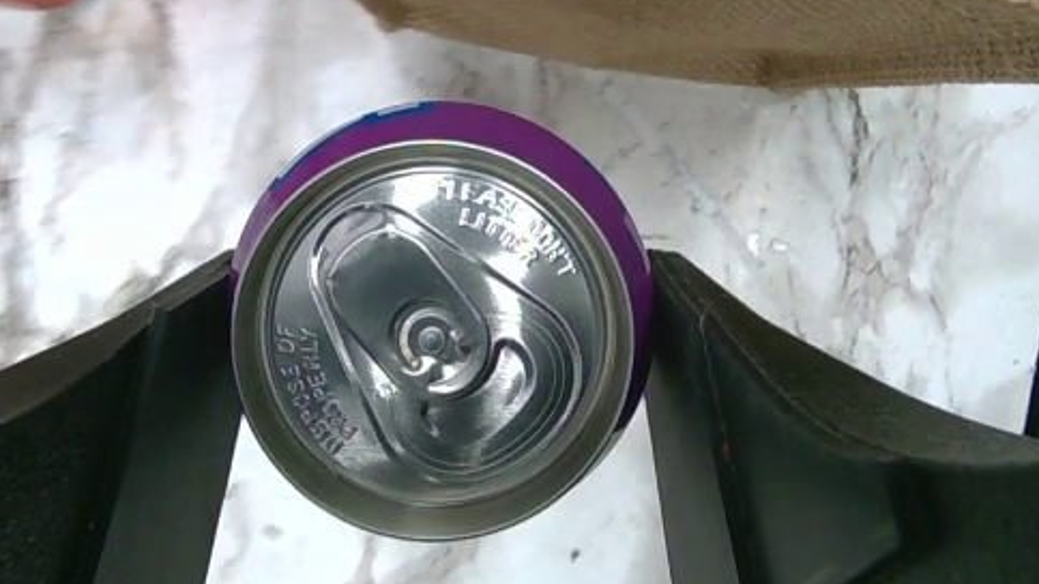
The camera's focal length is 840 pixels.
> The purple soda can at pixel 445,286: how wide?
Best guess: 5.7 cm.
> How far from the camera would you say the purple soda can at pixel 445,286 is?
It's 11.2 cm away.
